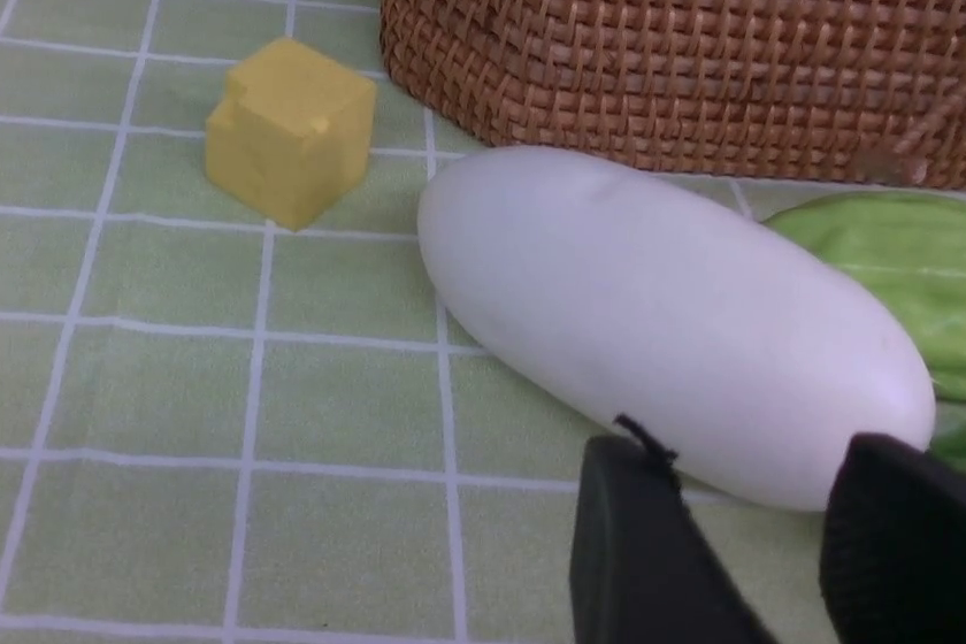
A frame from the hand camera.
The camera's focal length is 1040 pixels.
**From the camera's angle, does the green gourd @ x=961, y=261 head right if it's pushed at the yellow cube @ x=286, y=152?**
No

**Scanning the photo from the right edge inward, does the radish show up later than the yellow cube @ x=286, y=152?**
No

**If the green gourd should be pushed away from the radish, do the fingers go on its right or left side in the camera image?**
Left

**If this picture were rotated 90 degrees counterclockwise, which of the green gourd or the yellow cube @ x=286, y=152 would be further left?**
The yellow cube

